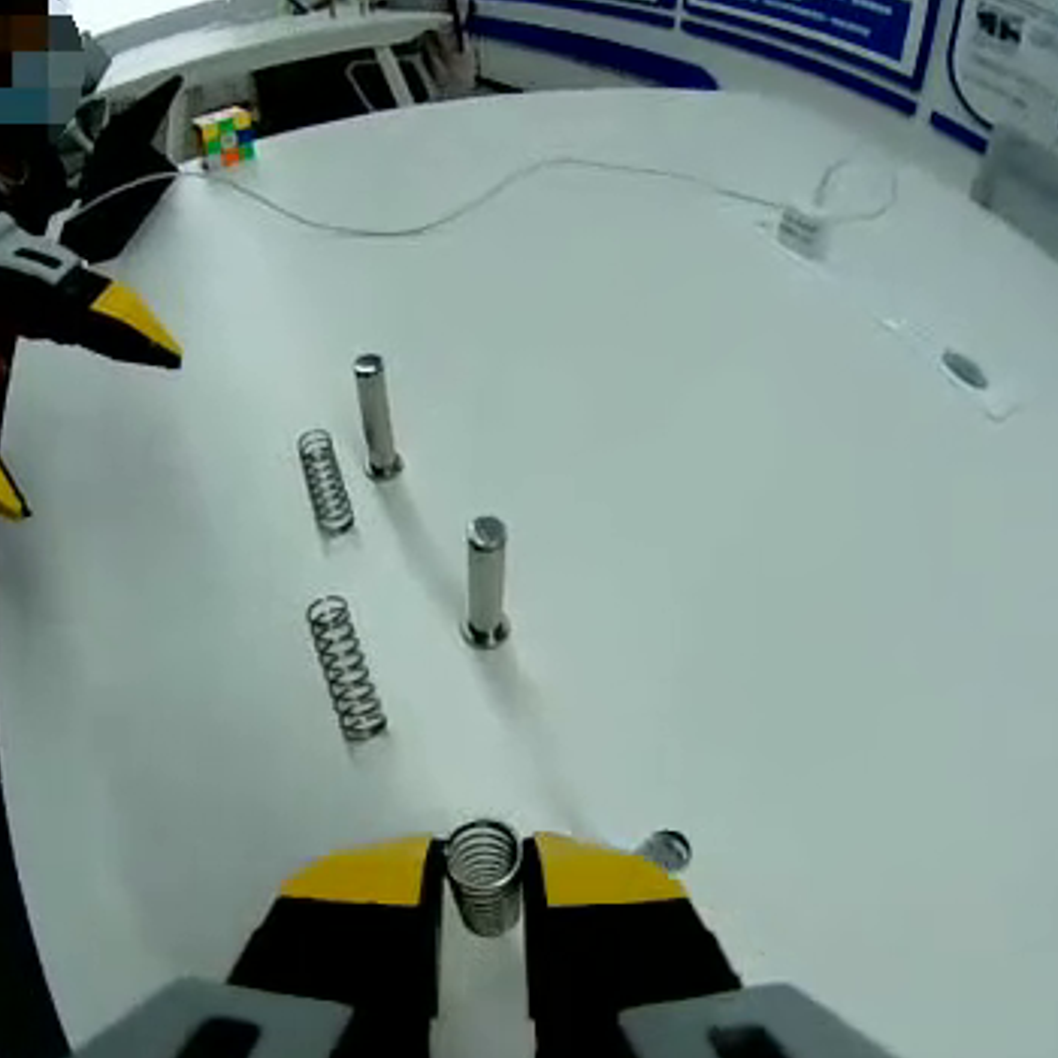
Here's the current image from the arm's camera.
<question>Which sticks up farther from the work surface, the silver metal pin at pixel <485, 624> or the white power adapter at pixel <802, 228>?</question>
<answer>The silver metal pin.</answer>
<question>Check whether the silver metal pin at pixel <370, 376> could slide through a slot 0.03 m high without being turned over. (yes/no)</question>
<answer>No.</answer>
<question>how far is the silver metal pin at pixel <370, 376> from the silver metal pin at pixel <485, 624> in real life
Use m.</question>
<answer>About 0.102 m.</answer>
